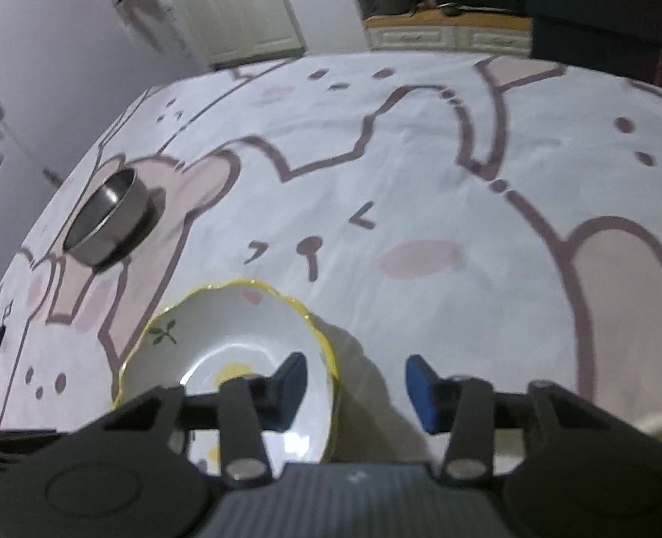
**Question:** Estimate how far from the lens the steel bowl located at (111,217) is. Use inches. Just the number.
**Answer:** 12.2

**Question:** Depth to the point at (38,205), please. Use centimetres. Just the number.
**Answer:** 72.2

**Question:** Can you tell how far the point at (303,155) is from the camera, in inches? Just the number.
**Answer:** 12.8

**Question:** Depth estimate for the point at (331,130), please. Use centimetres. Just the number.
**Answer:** 33.5

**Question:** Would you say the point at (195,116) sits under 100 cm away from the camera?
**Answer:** Yes.

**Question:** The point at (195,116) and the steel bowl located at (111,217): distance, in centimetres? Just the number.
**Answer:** 21.8

